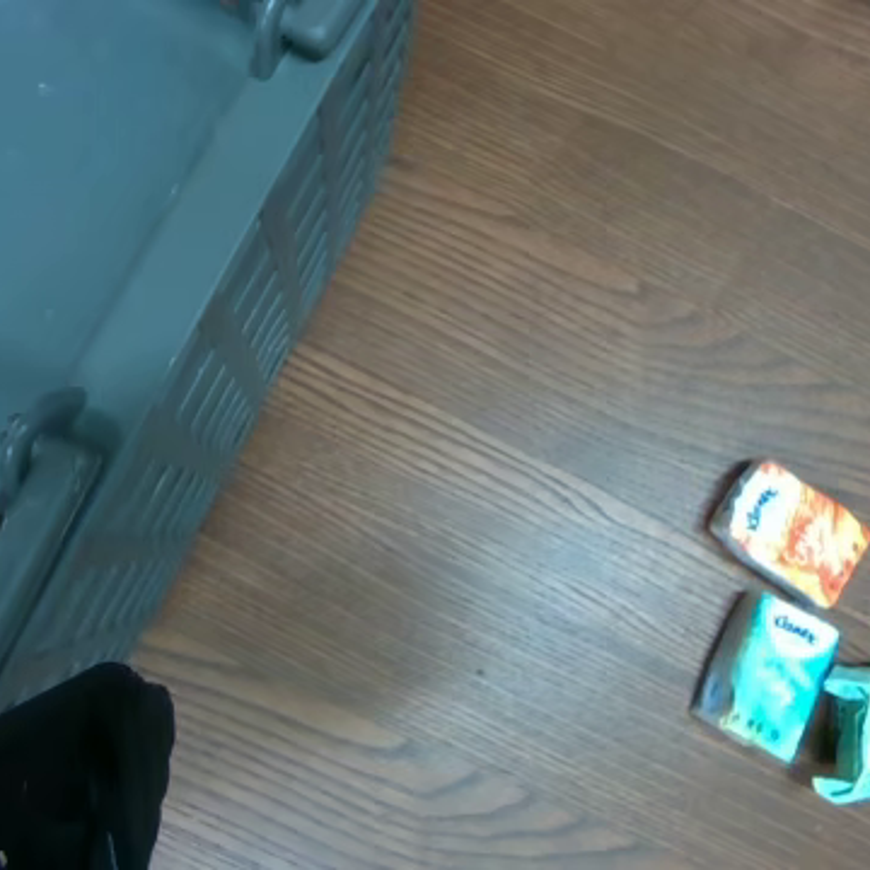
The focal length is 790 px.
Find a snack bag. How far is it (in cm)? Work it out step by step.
Location: (784, 528)
Edge pixels: (730, 491), (850, 572)
Apparent size = √((850 - 730)² + (572 - 491)²) = 145 px
True size ≈ 7.7 cm
Depth = focal length × true size / apparent size = 790 × 7.7 / 145 = 42.0 cm
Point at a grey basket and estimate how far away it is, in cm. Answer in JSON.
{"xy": [64, 172], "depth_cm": 39.3}
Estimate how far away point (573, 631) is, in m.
0.42
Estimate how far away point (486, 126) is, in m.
0.46
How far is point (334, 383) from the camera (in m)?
0.42
